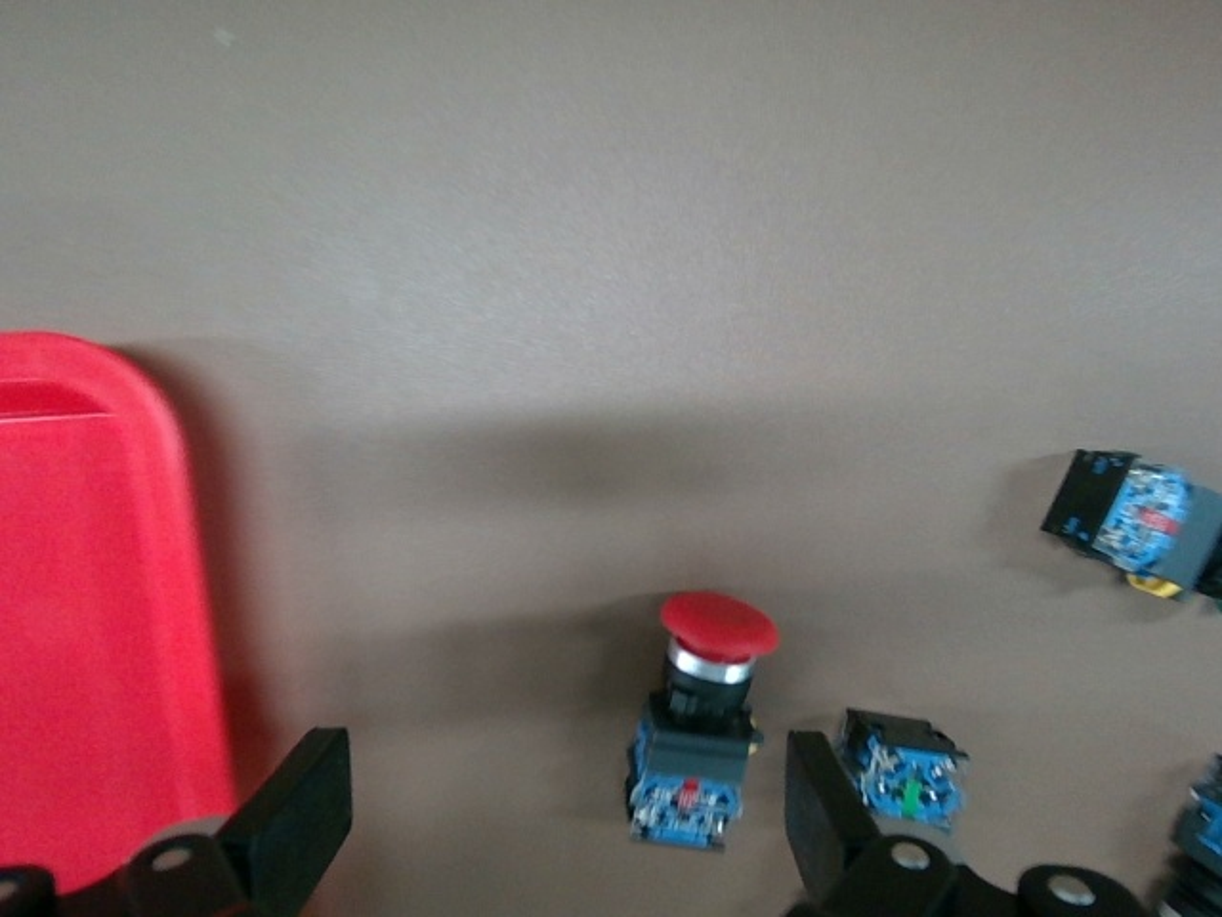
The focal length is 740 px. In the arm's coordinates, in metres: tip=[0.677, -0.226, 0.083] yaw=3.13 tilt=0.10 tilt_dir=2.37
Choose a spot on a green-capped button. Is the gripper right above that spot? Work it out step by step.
Green-capped button: at (902, 774)
Going straight down, the gripper lands at: (568, 607)
Offset right in the picture ≈ 0.110 m
Offset up in the picture ≈ -0.053 m
Picture right, in the arm's axes = (cos(yaw), sin(yaw)) = (cos(3.13), sin(3.13)) = (-1.000, 0.012)
Picture up, in the arm's axes = (-sin(yaw), cos(yaw)) = (-0.012, -1.000)
Move = offset right × picture right + offset up × picture up = 0.110 × (-1.000, 0.012) + (-0.053) × (-0.012, -1.000) = (-0.109, 0.054) m
New position = tip + move = (0.677, -0.226) + (-0.109, 0.054) = (0.568, -0.172) m
Length of the move = √((-0.109)² + 0.054²) = 0.122 m
Lined up (within 0.02 m)? 0.122 ≥ 0.02, so no
